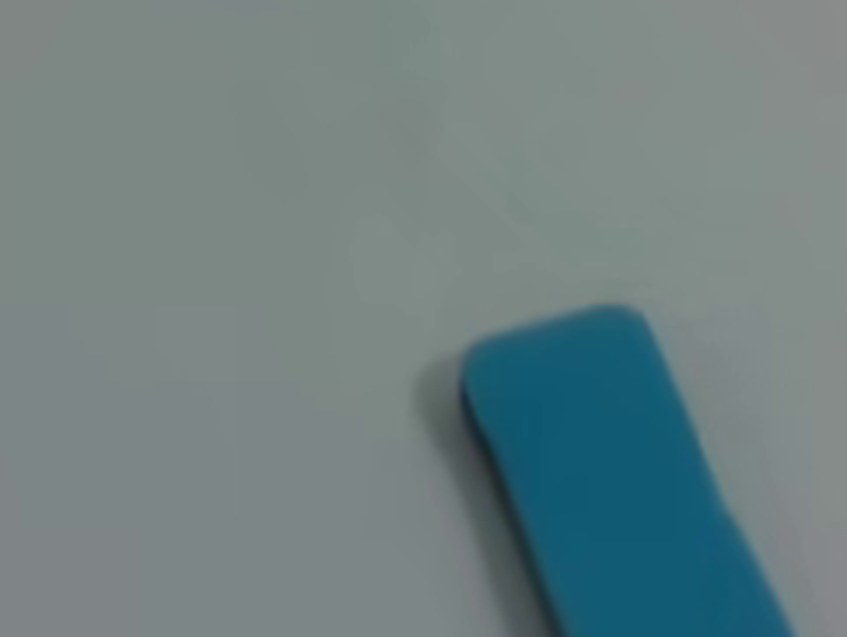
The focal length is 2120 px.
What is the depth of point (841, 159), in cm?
56.4
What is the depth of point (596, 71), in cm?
58.8
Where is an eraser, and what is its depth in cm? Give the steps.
Position in the image: (624, 526)
Opposite edges: (526, 566), (718, 489)
Size in the image = sqrt((718 - 526)**2 + (566 - 489)**2) = 207 px
True size ~ 4.8 cm
Depth = focal length * true size / size in the image = 2120 * 4.8 / 207 = 49.2 cm
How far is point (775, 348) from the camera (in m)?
0.53
